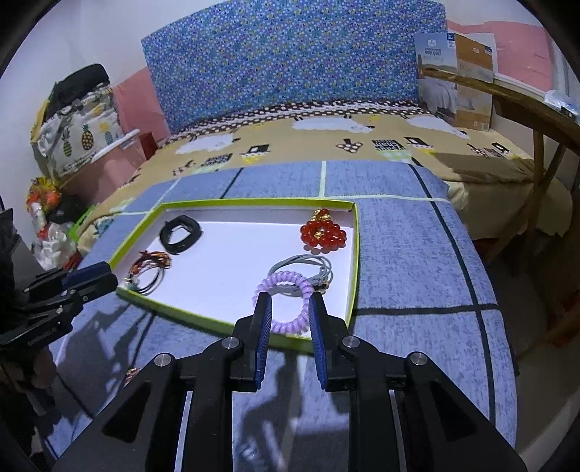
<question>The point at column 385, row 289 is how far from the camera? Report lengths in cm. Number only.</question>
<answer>17.9</answer>
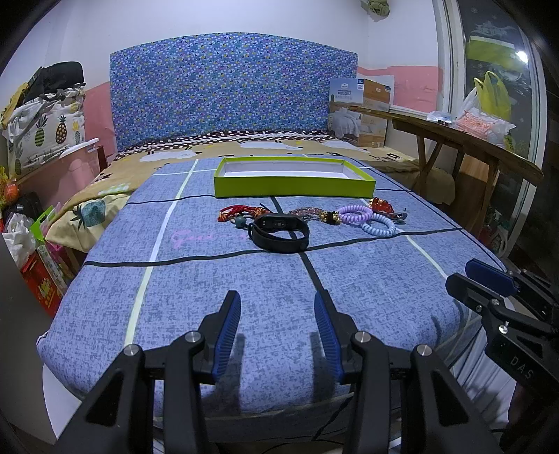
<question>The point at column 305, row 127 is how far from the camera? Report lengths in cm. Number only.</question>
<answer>156.6</answer>
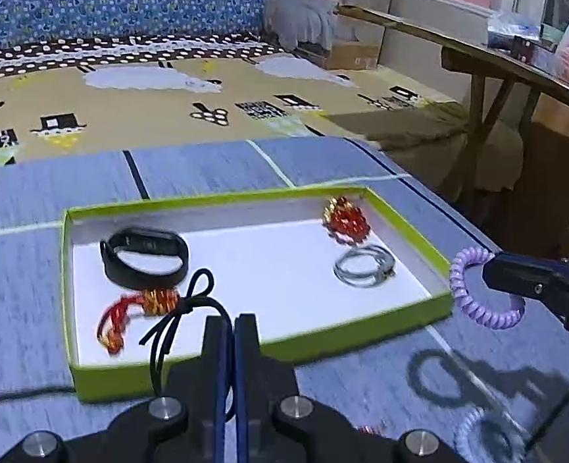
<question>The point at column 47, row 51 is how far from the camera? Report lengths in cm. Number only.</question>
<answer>102.9</answer>
